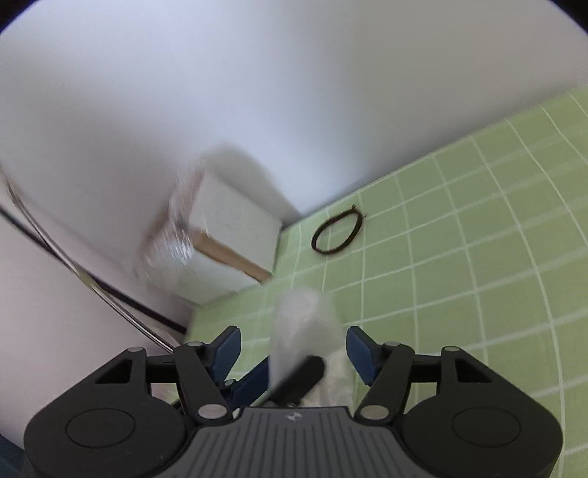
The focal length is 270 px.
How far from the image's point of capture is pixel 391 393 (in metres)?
0.062

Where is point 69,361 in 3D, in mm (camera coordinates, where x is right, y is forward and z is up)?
(-652, 554, -276)

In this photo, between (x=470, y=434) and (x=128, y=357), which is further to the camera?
(x=128, y=357)

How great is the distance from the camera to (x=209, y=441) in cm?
4.4

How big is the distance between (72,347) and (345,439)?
34.17 inches

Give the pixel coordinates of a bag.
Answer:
(305,343)

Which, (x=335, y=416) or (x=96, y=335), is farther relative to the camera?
(x=96, y=335)

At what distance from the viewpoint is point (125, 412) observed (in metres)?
0.047

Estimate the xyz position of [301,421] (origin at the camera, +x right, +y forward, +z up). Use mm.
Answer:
(2, 52, -33)

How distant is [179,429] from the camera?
46mm

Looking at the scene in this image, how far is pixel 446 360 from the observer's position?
74mm

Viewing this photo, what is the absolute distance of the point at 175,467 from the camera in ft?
0.117

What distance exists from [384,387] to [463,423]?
0.025 m

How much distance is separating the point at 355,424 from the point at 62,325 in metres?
0.874

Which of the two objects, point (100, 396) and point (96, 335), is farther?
point (96, 335)

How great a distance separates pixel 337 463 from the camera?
3.9 cm

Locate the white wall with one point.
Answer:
(269, 92)

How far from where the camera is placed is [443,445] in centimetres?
3.9
